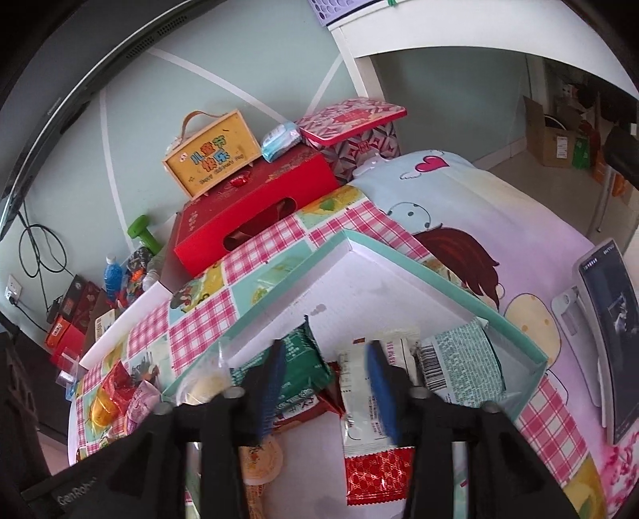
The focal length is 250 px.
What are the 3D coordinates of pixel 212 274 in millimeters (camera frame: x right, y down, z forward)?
(-167, -10, 342)

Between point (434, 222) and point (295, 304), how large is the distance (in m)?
0.179

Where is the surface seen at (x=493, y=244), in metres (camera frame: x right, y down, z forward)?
(0.171, -0.037, 0.203)

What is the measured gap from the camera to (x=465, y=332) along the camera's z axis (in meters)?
0.148

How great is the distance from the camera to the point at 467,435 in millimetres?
59

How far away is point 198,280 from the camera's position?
13.80 inches

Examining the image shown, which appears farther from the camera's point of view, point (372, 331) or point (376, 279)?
point (376, 279)

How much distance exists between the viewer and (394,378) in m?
0.087

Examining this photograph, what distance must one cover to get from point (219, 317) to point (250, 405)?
24.6 cm

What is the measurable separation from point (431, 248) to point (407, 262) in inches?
1.77

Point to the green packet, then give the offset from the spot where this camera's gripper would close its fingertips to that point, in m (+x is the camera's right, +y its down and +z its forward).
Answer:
(300, 359), offset (-0.017, 0.017, 0.033)

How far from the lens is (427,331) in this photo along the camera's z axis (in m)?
0.186

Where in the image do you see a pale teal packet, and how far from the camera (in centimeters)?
(459, 363), 13.6 centimeters

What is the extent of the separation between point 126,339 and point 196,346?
0.222 m

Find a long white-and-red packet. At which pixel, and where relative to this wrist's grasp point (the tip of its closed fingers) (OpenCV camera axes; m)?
(360,407), offset (0.022, 0.046, 0.014)

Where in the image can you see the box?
(439,280)

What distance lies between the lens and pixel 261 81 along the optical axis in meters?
0.457

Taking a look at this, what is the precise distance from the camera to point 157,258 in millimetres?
476

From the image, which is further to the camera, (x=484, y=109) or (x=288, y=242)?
(x=484, y=109)

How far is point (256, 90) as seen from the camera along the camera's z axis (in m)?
0.469

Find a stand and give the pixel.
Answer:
(580, 342)

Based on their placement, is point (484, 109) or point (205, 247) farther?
point (484, 109)
